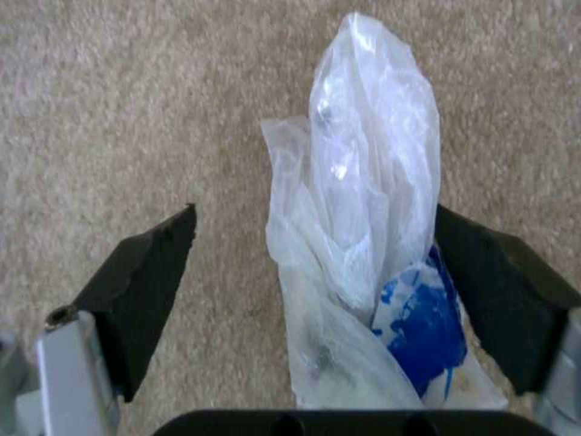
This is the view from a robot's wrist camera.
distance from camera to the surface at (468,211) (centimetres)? roughly 16 cm
